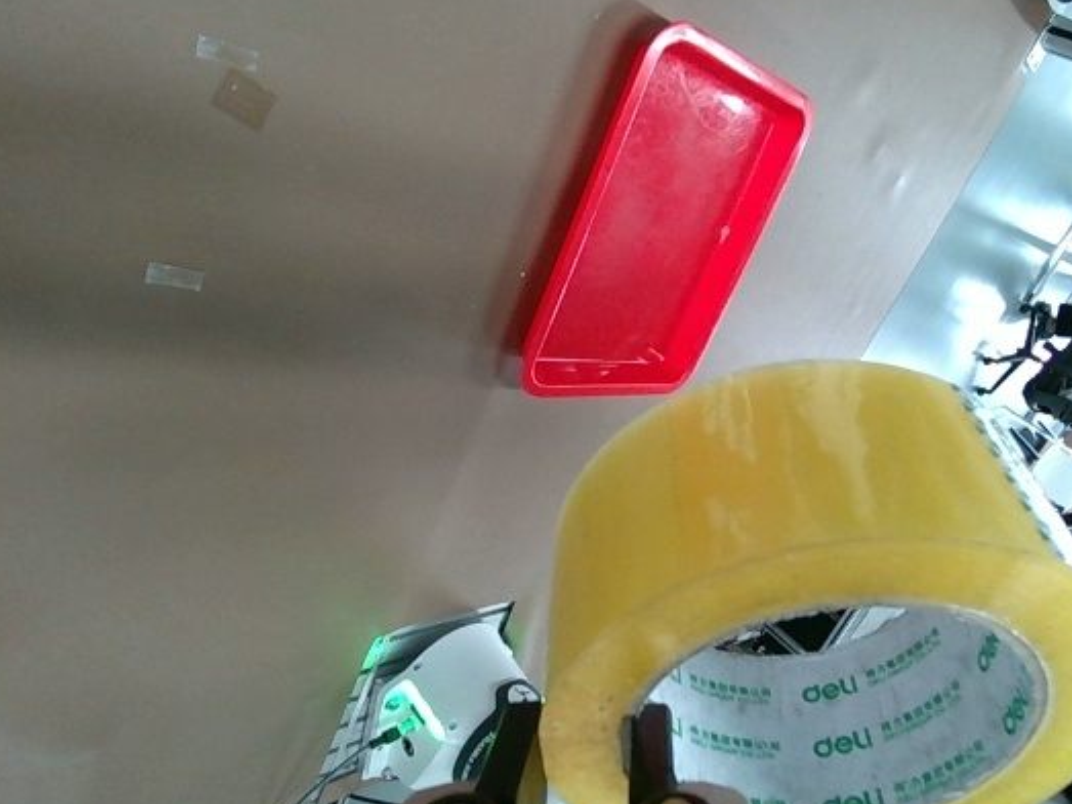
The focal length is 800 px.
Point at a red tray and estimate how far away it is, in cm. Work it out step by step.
Position in the image: (706, 136)
Edges: (597, 394), (739, 56)
Apparent span = √((739 − 597)² + (394 − 56)²) = 367 px
True span ≈ 34.3 cm
Depth = focal length × true span ÷ apparent span = 800 × 34.3 ÷ 367 = 74.8 cm
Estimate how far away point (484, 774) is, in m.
0.13
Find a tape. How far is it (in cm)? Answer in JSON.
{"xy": [784, 491], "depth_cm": 12.0}
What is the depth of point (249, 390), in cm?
55.9
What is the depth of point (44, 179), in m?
0.41
